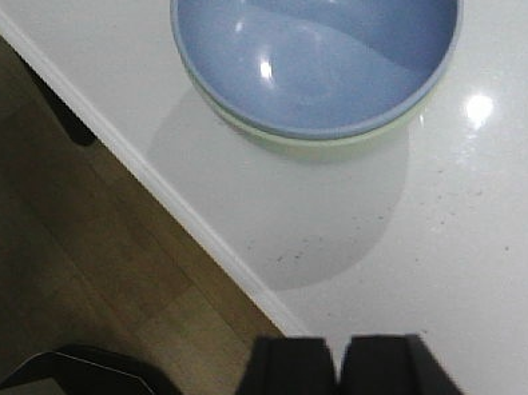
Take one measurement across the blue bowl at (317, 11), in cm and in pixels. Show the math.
Physical span ~ 13.0 cm
Opposite edges: (173, 22), (457, 22)
Span in the image = 457 - 173 = 284 px
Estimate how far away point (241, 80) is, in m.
0.341
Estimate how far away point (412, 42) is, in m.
0.340
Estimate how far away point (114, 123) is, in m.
0.360
